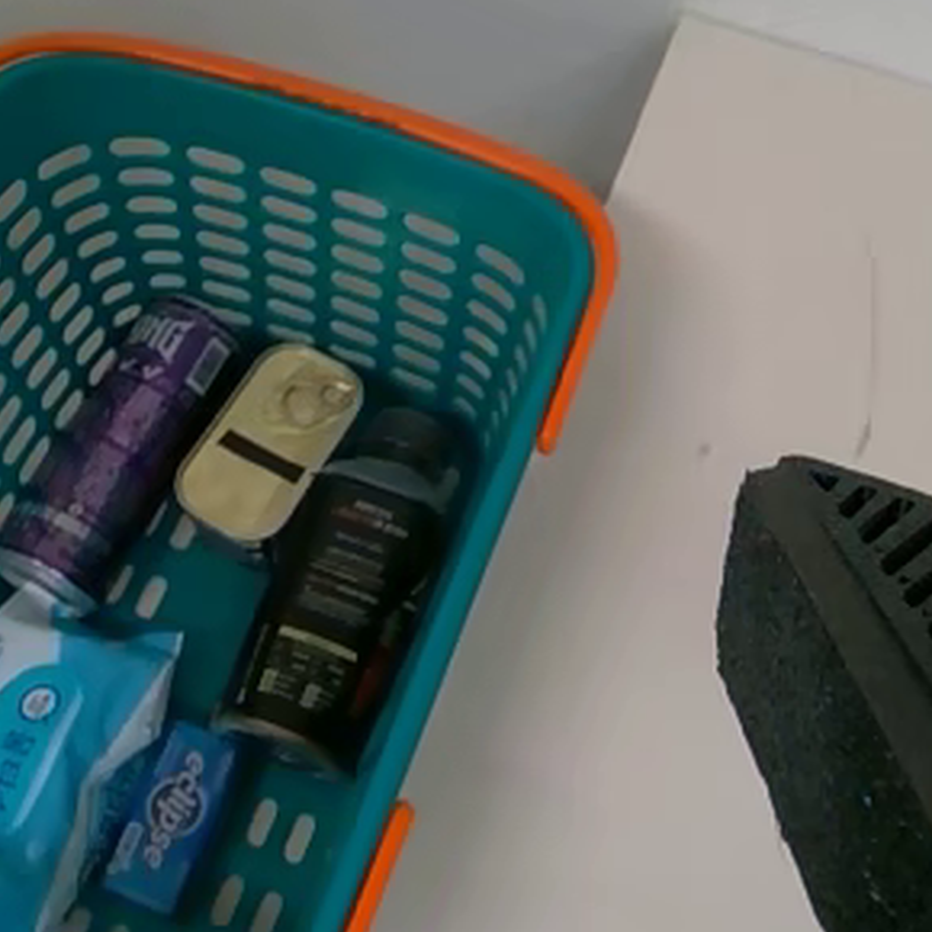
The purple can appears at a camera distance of 57.1 cm.
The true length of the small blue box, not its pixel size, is 7.4 cm.
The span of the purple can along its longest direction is 15.3 cm.
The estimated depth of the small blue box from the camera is 52.8 cm.
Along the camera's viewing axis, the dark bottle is 53.9 cm out.
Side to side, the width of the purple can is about 5.4 cm.
